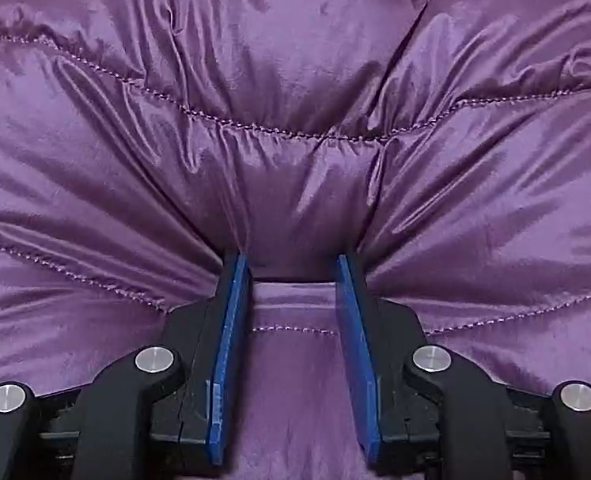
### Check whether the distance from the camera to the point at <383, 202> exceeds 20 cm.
Nope

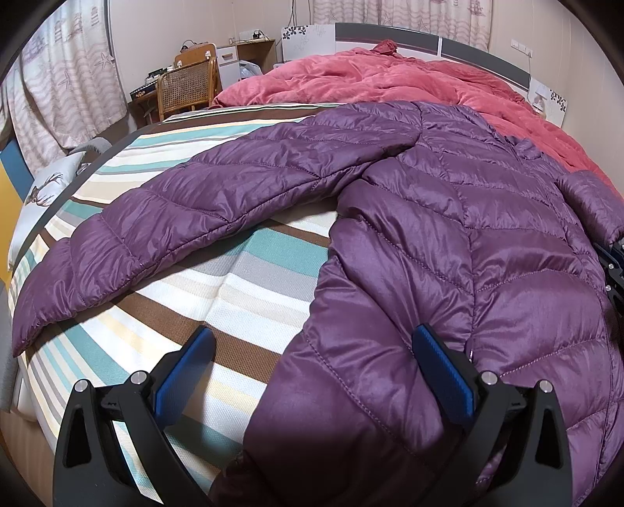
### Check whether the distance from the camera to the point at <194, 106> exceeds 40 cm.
Yep

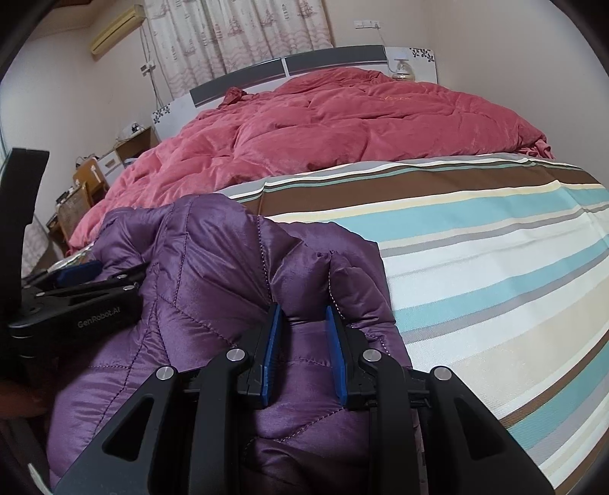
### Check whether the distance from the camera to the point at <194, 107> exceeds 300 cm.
Nope

